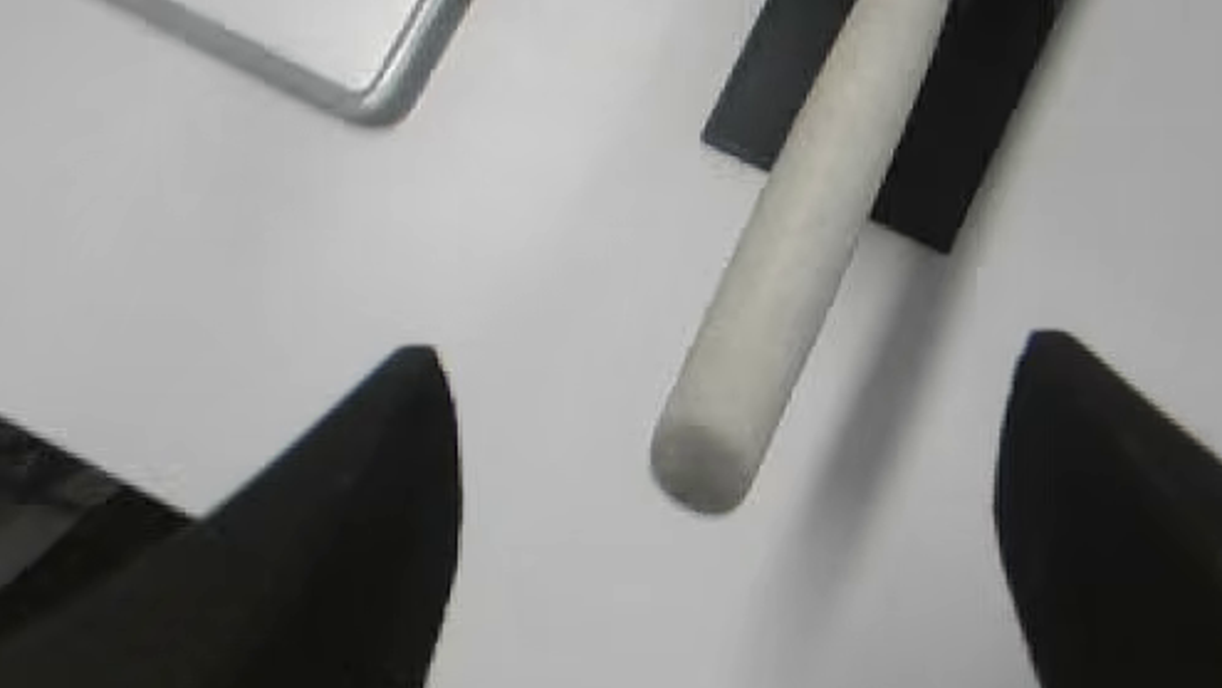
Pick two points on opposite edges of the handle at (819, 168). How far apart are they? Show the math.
Real size: about 1.8 cm
Opposite edges: (783, 152), (876, 193)
Size in pixels = sqrt((876 - 783)^2 + (193 - 152)^2) = 102 px
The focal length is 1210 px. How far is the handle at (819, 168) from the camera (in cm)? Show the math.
Distance from the camera = focal length * real size / size in pixels = 1210 * 1.8 / 102 = 21.4 cm
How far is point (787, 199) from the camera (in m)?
0.208
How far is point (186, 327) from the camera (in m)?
0.354
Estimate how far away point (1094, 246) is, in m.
0.351
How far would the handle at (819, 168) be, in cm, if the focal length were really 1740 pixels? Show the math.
Distance from the camera = focal length * real size / size in pixels = 1740 * 1.8 / 102 = 30.7 cm
